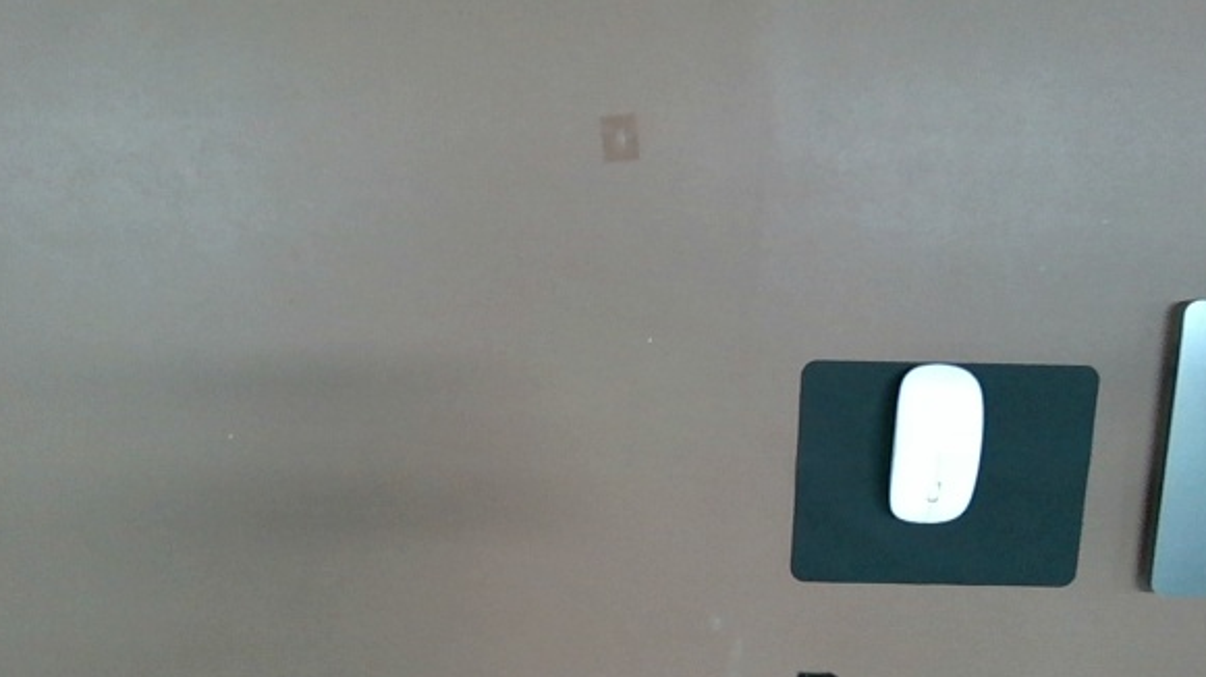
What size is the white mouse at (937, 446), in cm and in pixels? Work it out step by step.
Real size ≈ 11.1 cm
Edge pixels: (930, 522), (945, 364)
Apparent size = √((945 - 930)² + (522 - 364)²) = 159 px
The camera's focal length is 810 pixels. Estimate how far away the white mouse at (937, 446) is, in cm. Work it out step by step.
Depth = focal length × real size / apparent size = 810 × 11.1 / 159 = 56.5 cm
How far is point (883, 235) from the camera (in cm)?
54.5
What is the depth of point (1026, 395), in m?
0.561
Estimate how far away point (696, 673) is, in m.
0.600
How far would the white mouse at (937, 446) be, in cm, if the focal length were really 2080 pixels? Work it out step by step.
Depth = focal length × real size / apparent size = 2080 × 11.1 / 159 = 145.2 cm
